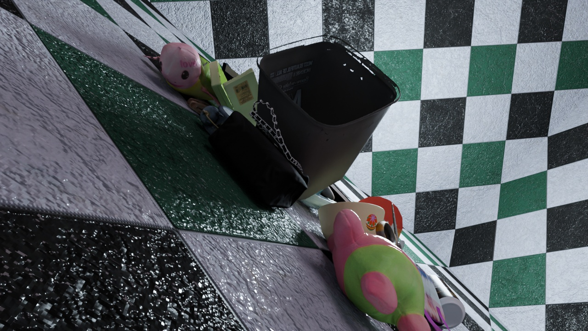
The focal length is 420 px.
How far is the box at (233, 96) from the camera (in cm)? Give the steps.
Endpoints: (251, 68), (251, 123)
True span ≈ 11.4 cm
Span in pixels = 123 − 68 = 55 px
Distance = focal length × true span / span in pixels = 420 × 11.4 / 55 = 87.1 cm
